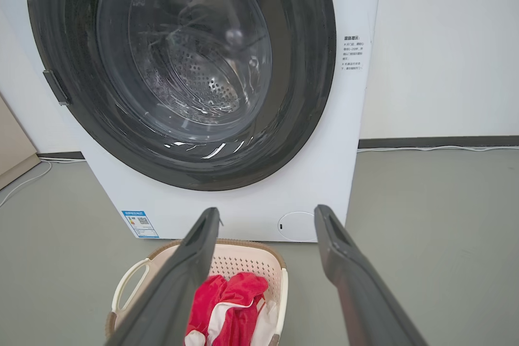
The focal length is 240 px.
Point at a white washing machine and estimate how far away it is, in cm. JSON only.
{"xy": [208, 88], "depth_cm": 48.1}
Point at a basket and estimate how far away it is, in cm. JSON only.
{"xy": [240, 256], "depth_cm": 54.1}
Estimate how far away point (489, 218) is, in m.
0.676
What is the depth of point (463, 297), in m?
0.505
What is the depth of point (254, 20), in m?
0.388
